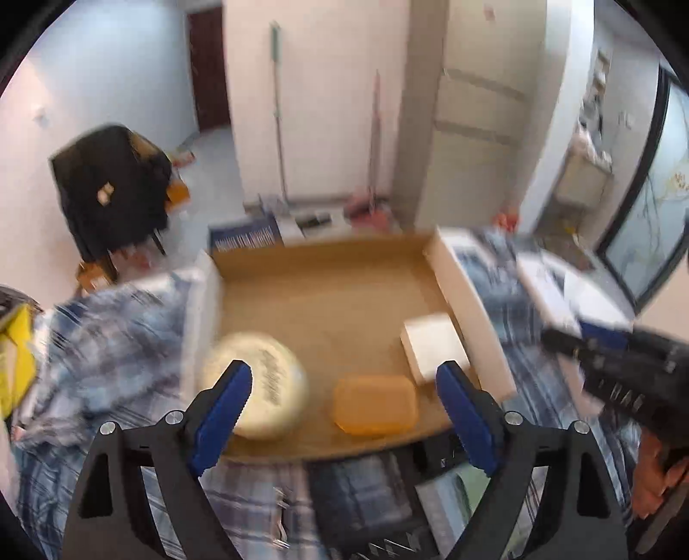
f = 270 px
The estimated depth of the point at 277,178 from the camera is 145.1 cm.
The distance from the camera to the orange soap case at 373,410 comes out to 17.2 cm.
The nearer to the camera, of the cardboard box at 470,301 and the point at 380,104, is the cardboard box at 470,301.
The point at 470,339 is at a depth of 21.7 cm.
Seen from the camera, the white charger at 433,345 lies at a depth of 20.2 cm.
